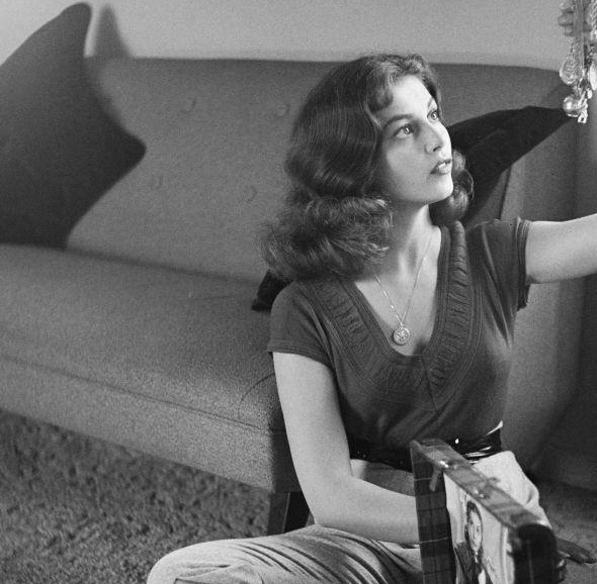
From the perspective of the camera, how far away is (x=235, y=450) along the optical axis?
228 cm

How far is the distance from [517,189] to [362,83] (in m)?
0.71

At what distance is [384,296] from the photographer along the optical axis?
196 centimetres

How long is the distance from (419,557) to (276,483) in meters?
0.40

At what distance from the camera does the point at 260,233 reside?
2.19 m

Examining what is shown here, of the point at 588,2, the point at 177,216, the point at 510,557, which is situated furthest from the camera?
the point at 177,216

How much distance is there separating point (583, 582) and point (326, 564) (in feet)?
1.20

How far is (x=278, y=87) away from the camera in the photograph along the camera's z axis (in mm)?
3123

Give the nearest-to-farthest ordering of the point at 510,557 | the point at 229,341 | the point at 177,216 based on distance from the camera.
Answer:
the point at 510,557 → the point at 229,341 → the point at 177,216

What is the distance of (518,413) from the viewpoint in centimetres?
256

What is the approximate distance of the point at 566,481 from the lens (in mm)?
2945

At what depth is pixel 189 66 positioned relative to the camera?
3.40m

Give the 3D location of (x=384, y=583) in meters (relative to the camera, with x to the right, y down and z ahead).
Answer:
(0.12, 0.42, 1.89)

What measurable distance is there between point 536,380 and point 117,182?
4.28ft

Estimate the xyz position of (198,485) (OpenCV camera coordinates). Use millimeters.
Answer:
(-221, 429, 2938)

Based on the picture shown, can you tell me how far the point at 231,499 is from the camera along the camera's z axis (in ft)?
9.35

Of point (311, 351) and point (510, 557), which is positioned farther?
point (311, 351)

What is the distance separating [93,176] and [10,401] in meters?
0.83

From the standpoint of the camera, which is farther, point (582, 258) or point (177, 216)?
point (177, 216)

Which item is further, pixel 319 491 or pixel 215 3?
pixel 215 3

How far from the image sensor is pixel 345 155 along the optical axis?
192 cm

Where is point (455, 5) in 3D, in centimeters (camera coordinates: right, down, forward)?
(36, -65, 304)

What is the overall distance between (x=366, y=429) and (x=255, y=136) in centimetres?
129
